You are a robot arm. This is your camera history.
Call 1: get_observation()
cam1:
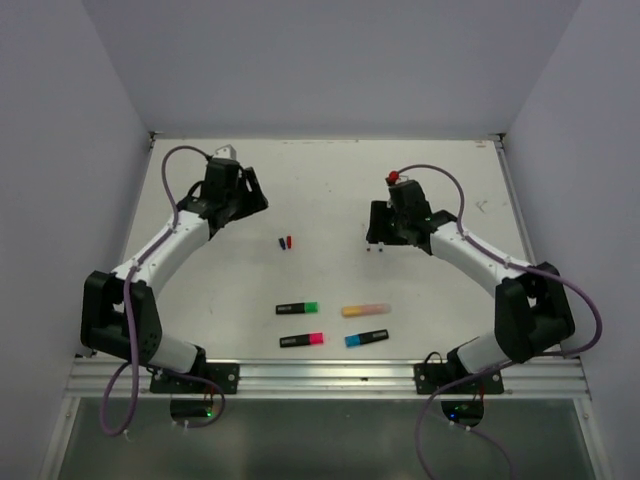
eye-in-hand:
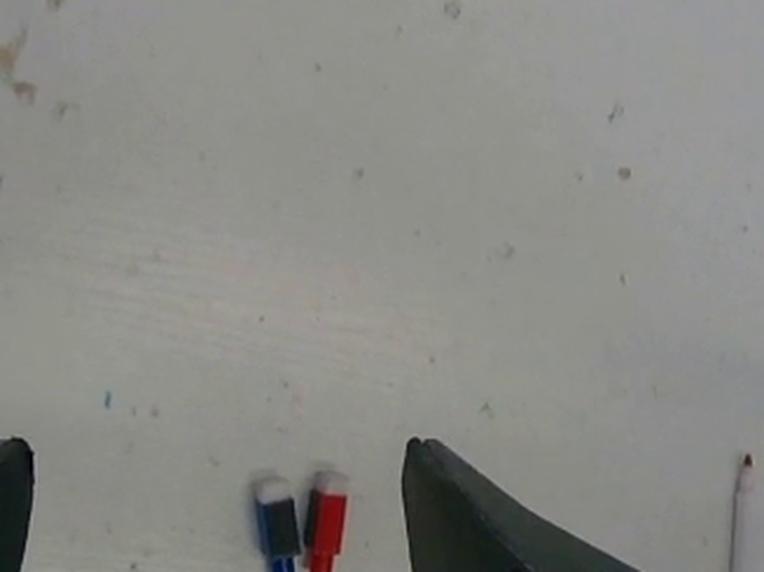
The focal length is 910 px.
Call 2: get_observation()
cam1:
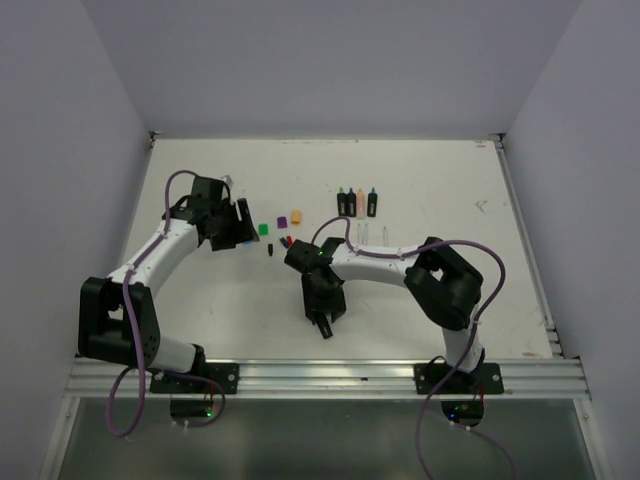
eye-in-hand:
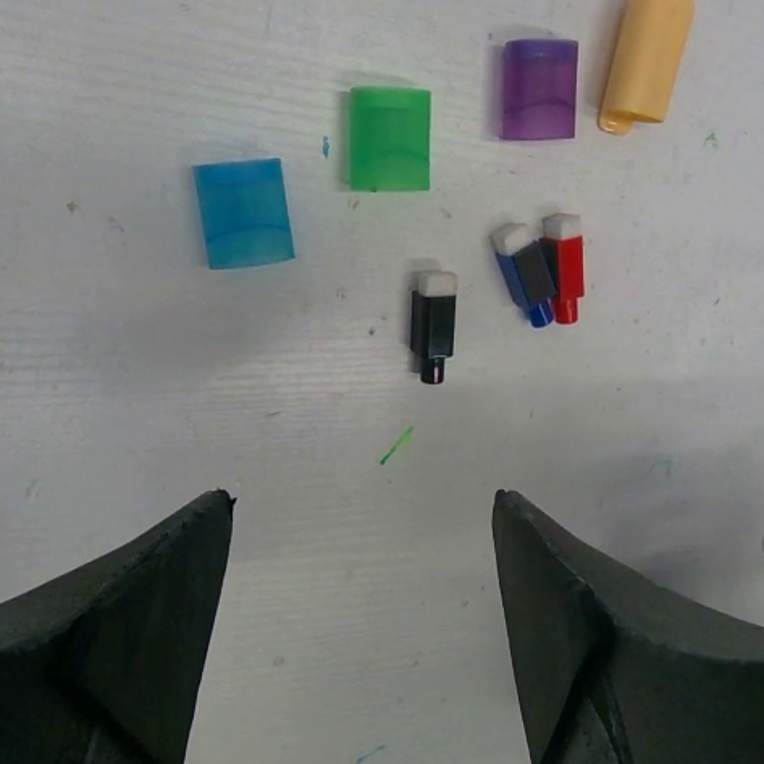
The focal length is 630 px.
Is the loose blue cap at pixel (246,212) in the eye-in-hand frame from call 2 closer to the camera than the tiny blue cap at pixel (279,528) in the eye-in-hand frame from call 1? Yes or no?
Yes
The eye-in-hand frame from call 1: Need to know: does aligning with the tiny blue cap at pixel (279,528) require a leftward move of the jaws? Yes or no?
No
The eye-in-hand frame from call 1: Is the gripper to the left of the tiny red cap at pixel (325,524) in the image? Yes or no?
Yes
